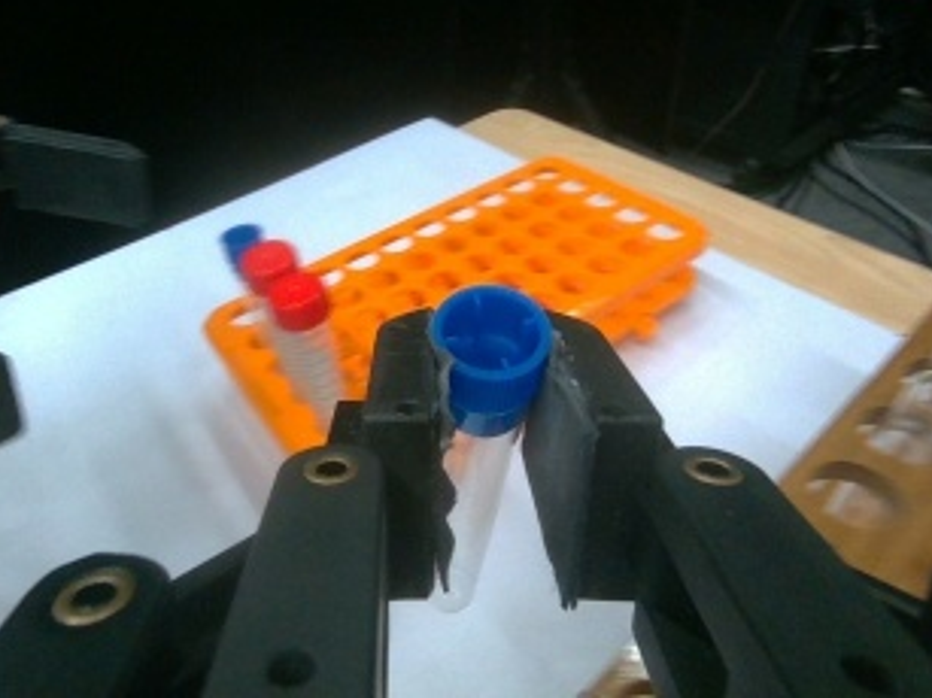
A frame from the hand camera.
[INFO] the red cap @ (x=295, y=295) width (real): 1.9 cm
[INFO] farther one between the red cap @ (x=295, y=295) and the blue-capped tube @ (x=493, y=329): the red cap
